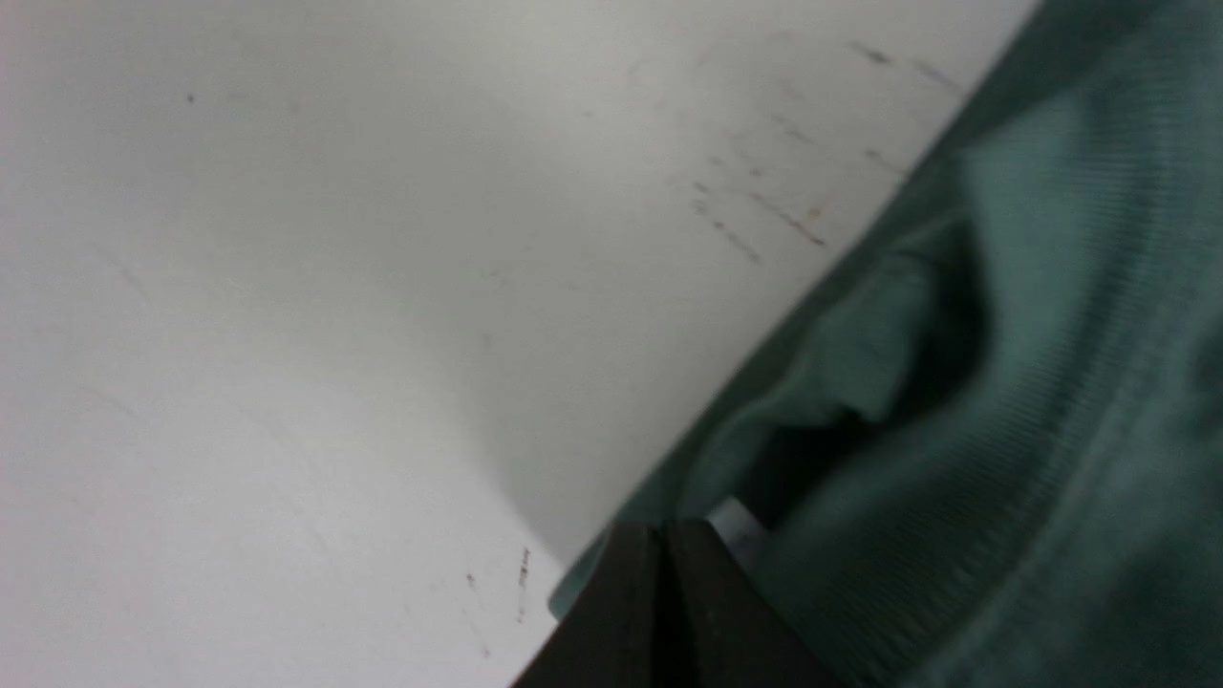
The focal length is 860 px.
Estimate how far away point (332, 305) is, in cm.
20.1
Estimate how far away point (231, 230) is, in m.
0.215
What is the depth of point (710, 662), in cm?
8.0
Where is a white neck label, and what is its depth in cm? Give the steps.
Pixel: (741, 521)
Edge pixels: (718, 504), (757, 553)
Span in the image = sqrt((757 - 718)^2 + (553 - 504)^2) = 63 px
True span ≈ 1.1 cm
Depth = focal length * true span / span in the image = 860 * 1.1 / 63 = 15.0 cm
